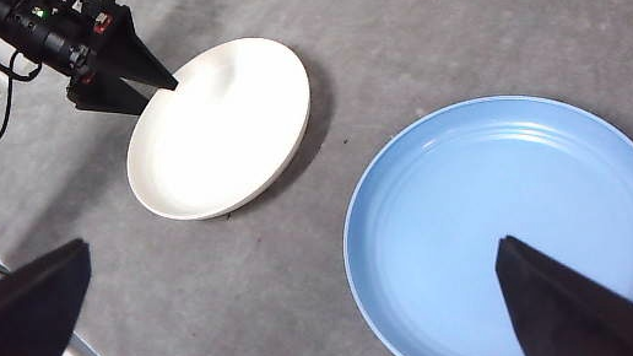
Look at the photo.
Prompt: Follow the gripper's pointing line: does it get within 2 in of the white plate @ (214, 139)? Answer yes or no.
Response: no

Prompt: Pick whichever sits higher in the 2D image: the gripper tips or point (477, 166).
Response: point (477, 166)

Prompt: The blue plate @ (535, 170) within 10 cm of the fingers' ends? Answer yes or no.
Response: no

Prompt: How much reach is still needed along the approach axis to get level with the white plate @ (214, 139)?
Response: ~15.3 in

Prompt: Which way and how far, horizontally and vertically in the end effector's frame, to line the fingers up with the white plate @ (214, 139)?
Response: 3.0 in left and 5.4 in down

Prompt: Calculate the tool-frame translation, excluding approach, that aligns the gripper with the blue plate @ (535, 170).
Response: 6.4 in right and 3.7 in down

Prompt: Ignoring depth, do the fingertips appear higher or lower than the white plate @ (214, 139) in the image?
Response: lower

